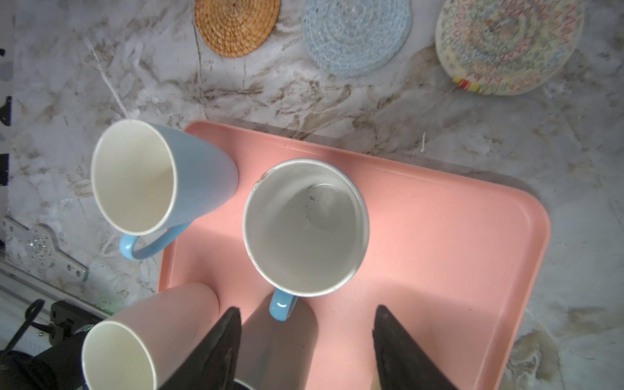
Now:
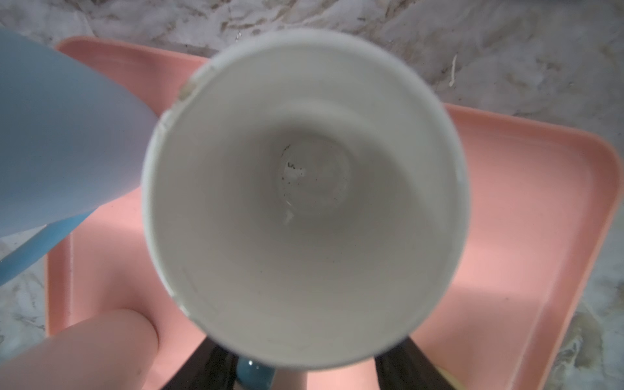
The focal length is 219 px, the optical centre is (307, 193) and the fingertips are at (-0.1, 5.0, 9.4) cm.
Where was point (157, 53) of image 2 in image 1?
[240, 130]
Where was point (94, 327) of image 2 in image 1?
[183, 290]
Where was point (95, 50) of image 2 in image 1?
[205, 126]
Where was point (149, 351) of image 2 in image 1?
[213, 309]
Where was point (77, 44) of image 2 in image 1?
[197, 124]
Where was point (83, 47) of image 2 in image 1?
[200, 125]
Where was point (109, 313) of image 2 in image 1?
[190, 284]
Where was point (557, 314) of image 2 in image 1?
[509, 324]
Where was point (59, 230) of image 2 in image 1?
[175, 231]
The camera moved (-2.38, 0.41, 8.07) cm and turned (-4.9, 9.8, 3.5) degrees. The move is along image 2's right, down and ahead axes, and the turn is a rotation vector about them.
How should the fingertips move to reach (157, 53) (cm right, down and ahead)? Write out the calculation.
Match in image 1: (240, 130)
Lens distortion: small
Corrected for the turn = (240, 130) rotated by (4.9, -9.8, -3.5) degrees = (189, 109)
Parallax in y = 109 - 53 = 56 px
Pixels from centre = 109 - 193 = -84 px
Depth = (focal length * move down - pixels from centre * move ahead) / parallax = (219 * 0.41 - (-84) * 8.07) / 56 = (89.79 - (-677.88)) / 56 = 767.67 / 56 = 13.7 cm
Right of the camera ≈ -9.4 cm
Down from the camera ≈ -8.2 cm
Offset = (right, down, depth) - fingertips = (-9.4, -8.2, 13.7) - (-0.1, 5.0, 9.4) = (-9.3, -13.2, 4.3) cm
Would the fingertips close on that exact spot? no
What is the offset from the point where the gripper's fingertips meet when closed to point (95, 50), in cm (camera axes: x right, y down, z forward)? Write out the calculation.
Match in image 1: (205, 126)
Lens distortion: small
Corrected for the turn = (205, 126) rotated by (4.9, -9.8, -3.5) degrees = (145, 105)
Parallax in y = 105 - 50 = 55 px
Pixels from centre = 105 - 193 = -88 px
Depth = (focal length * move down - pixels from centre * move ahead) / parallax = (219 * 0.41 - (-88) * 8.07) / 55 = (89.79 - (-710.16)) / 55 = 799.95 / 55 = 14.5 cm
Right of the camera ≈ -14.1 cm
Down from the camera ≈ -8.9 cm
Offset = (right, down, depth) - fingertips = (-14.1, -8.9, 14.5) - (-0.1, 5.0, 9.4) = (-14.0, -13.9, 5.1) cm
Would the fingertips close on that exact spot? no
